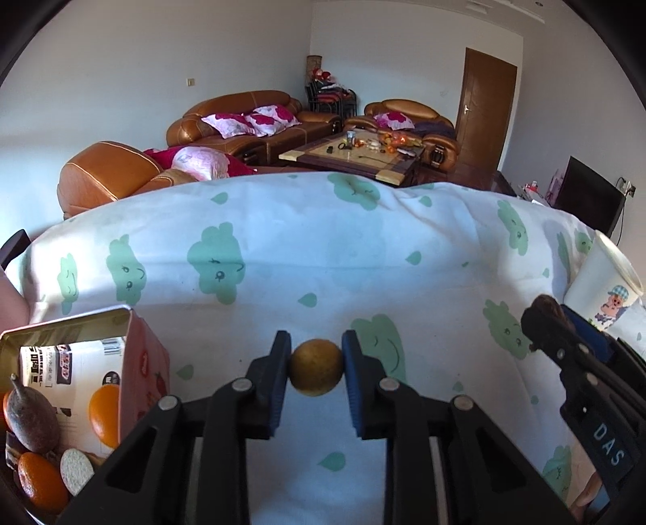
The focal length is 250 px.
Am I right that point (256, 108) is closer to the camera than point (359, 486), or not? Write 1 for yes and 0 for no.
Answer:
0
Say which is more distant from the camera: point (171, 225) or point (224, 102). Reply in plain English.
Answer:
Point (224, 102) lies farther out.
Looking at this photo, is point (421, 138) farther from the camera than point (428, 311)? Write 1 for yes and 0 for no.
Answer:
1
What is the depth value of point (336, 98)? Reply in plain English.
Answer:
I'd say 3.02 meters.
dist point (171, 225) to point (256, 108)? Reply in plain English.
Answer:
They're about 2.90 meters apart.
